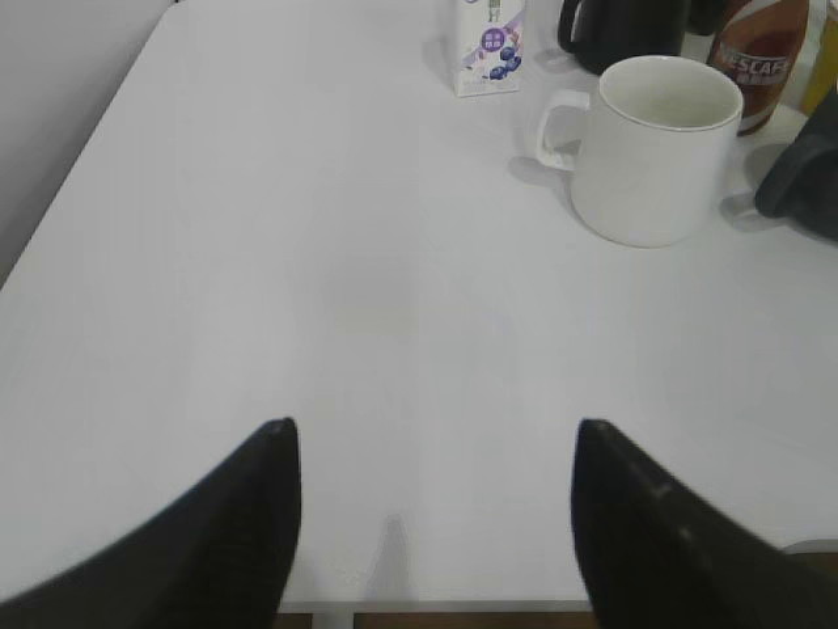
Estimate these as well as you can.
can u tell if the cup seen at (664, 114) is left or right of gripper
The cup seen at (664, 114)? right.

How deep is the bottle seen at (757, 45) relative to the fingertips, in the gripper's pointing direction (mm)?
Roughly 372 mm.

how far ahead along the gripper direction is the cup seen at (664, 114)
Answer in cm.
About 34.0 cm, forward only.

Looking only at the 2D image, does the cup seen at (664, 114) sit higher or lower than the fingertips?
The cup seen at (664, 114) is higher in the 2D image.

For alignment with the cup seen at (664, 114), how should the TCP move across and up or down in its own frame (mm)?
It's 156 mm to the right and 32 mm up.

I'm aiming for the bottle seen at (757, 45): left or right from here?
Should be right.

